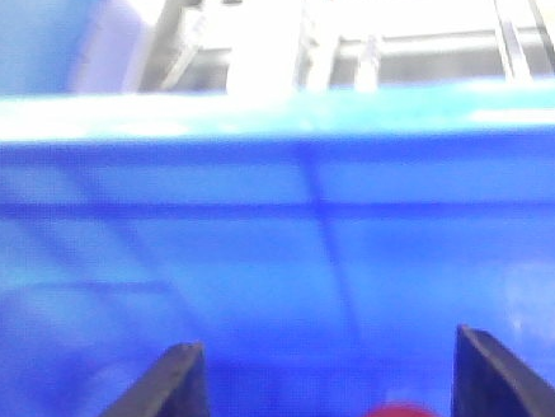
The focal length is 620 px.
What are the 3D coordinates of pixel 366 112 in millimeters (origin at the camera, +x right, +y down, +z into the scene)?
(21, -23, 146)

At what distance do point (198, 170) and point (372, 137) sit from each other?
0.047 m

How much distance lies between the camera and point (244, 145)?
15.1 cm

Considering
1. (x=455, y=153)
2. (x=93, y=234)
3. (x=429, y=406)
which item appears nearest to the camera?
(x=455, y=153)

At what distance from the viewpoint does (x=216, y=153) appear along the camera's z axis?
0.509 ft

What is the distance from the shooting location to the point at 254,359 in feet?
0.886

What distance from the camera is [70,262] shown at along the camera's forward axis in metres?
0.214

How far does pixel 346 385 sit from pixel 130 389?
0.601 ft

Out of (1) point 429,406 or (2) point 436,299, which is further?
(1) point 429,406

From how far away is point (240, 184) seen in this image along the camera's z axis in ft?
0.541

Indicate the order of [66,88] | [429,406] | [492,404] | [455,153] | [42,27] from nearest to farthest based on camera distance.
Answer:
1. [492,404]
2. [455,153]
3. [429,406]
4. [42,27]
5. [66,88]

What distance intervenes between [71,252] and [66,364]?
83 millimetres

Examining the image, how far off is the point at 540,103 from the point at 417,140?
28 millimetres

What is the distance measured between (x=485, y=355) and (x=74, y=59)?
362mm

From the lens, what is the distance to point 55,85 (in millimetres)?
381

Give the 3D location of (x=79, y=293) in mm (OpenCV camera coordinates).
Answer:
(-72, 31, 234)

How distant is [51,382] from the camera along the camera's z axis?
10.41 inches

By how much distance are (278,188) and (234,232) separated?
0.089 ft

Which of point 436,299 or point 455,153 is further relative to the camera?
point 436,299

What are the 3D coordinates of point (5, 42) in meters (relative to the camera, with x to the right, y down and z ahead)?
(-0.139, -0.085, 0.334)

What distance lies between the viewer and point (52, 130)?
16.2cm

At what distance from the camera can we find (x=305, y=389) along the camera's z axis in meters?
0.269

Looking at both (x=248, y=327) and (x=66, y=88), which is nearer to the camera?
(x=248, y=327)
